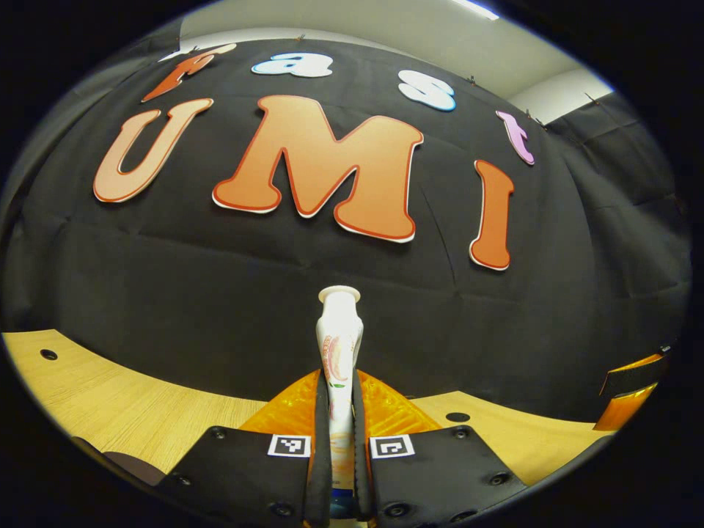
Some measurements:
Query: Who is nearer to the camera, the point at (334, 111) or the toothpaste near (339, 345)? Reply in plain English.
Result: the toothpaste near (339, 345)
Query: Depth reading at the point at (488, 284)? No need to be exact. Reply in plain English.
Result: Roughly 21 inches.
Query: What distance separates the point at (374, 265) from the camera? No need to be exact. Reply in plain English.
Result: 18 inches, roughly.
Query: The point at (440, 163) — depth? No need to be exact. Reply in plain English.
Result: It's roughly 20 inches from the lens.
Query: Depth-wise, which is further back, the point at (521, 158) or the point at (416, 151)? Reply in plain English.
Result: The point at (521, 158) is farther.
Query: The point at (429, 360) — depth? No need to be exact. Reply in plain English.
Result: The camera is 19 inches from the point at (429, 360).
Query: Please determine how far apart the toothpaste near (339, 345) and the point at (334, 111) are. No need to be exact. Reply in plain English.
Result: About 22 inches.
